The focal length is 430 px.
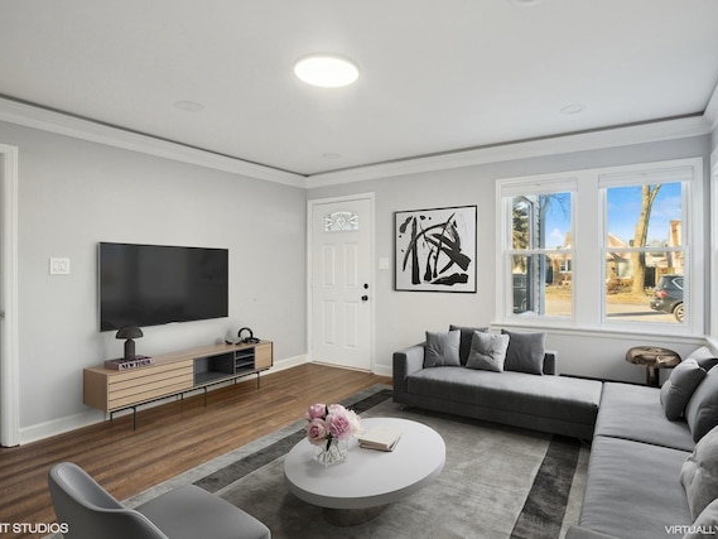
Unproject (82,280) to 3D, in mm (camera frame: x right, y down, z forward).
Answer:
(-2374, 97, 3727)

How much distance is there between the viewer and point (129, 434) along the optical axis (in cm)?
349

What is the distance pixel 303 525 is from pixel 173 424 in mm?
2011

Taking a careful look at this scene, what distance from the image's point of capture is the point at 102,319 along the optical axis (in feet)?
12.4

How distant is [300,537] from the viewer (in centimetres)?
209

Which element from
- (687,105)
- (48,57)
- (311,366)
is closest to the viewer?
(48,57)

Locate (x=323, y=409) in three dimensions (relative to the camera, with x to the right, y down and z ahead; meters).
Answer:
(-0.18, 0.73, 2.23)

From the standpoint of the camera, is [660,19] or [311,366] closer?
[660,19]

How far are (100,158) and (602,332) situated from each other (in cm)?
486

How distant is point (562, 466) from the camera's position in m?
2.77

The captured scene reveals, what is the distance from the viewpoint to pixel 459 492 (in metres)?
2.47

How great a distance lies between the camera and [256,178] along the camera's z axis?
5.32 meters

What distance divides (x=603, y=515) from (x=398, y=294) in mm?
3727

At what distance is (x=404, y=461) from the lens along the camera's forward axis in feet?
7.39

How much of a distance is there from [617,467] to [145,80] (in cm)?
357

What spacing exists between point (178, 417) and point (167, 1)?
3.28 meters

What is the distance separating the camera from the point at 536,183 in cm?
433

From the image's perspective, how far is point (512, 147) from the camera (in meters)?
4.36

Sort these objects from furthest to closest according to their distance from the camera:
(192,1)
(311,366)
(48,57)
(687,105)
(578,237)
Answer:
(311,366)
(578,237)
(687,105)
(48,57)
(192,1)

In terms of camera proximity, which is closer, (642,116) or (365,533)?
(365,533)

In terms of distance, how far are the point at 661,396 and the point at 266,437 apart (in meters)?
2.81

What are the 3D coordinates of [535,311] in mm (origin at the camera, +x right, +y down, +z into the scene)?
(1851, 435, 4424)

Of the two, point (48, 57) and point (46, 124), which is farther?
point (46, 124)
